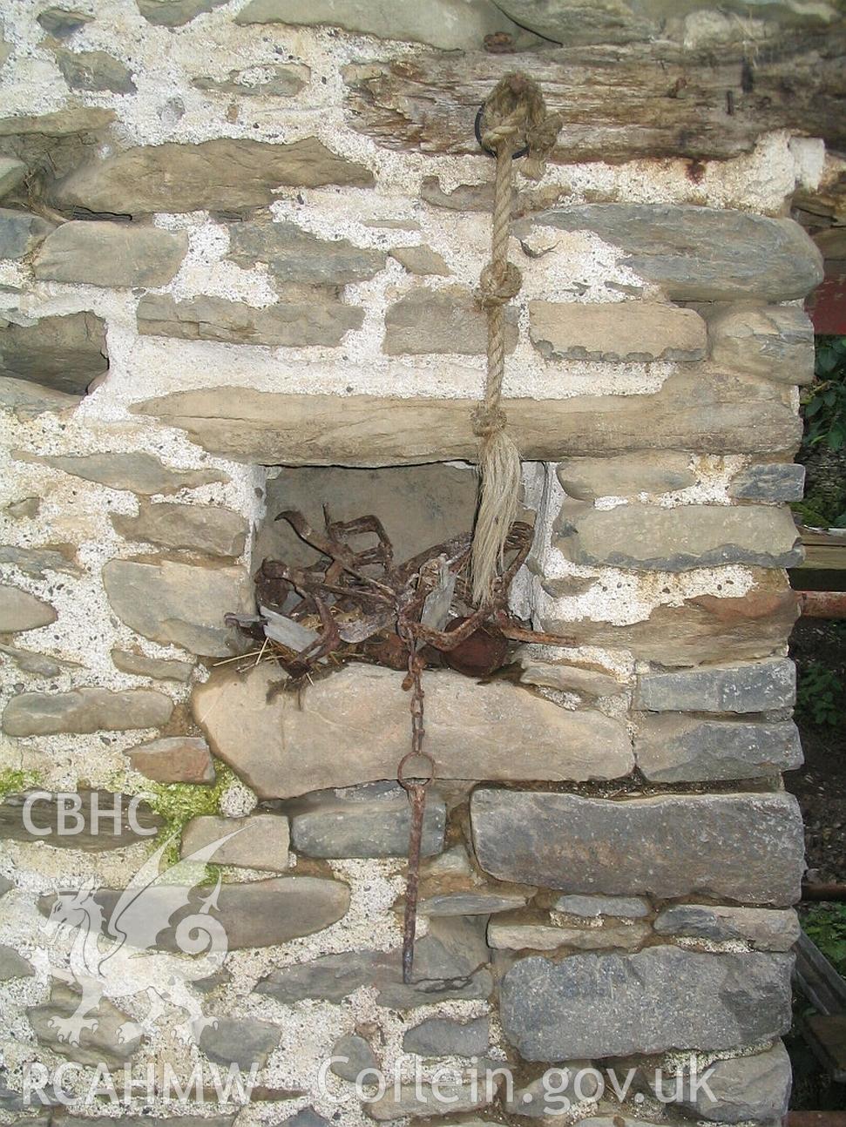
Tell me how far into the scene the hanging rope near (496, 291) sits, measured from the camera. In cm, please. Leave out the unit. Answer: 155.7
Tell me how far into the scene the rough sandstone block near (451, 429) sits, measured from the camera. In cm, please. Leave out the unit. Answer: 164.1
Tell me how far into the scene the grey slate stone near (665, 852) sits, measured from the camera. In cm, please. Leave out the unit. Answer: 165.4
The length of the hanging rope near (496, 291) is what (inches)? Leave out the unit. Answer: 28.1
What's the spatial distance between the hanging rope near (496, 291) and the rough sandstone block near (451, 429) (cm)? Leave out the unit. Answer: 20.2
